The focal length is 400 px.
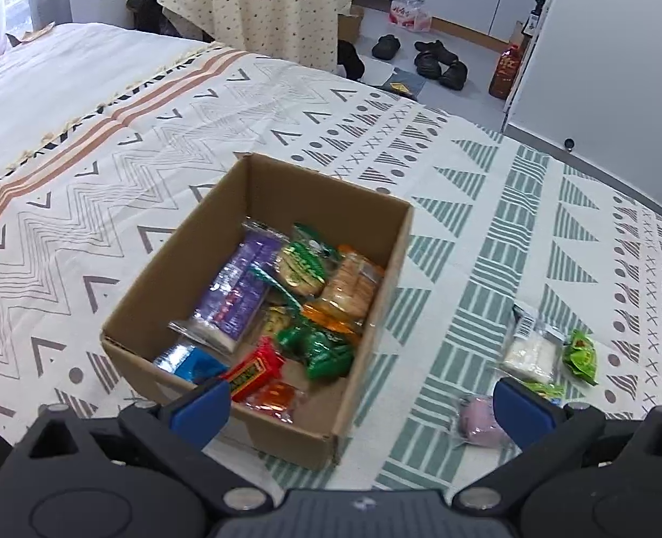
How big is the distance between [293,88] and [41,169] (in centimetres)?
41.9

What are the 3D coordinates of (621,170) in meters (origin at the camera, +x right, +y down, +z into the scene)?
(1.137, -0.406, 1.253)

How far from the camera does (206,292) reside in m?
0.30

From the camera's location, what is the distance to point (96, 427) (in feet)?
0.26

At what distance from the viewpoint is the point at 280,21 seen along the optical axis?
0.79 m

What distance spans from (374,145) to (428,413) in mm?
372

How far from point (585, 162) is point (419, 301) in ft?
4.59

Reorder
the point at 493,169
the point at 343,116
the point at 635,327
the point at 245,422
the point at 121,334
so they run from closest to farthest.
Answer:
the point at 245,422, the point at 121,334, the point at 635,327, the point at 493,169, the point at 343,116

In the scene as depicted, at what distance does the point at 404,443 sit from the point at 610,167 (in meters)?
1.55

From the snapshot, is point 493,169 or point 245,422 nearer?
point 245,422

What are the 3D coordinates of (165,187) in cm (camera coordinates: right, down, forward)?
(-19.4, -9.5, 43.5)

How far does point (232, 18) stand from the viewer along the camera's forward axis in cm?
74.0

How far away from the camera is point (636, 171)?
1.21 m

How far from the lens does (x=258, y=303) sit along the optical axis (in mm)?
314

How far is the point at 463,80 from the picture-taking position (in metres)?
1.65

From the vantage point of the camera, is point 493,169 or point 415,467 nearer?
point 415,467

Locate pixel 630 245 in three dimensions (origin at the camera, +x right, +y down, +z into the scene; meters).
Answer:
(0.412, -0.037, 0.443)

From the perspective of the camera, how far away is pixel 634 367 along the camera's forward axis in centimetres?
33.0

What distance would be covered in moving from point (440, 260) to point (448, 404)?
15.7cm

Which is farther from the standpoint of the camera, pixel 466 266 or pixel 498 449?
pixel 466 266

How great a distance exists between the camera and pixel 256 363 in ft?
0.89

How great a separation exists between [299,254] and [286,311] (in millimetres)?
47

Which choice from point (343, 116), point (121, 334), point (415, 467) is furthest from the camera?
point (343, 116)
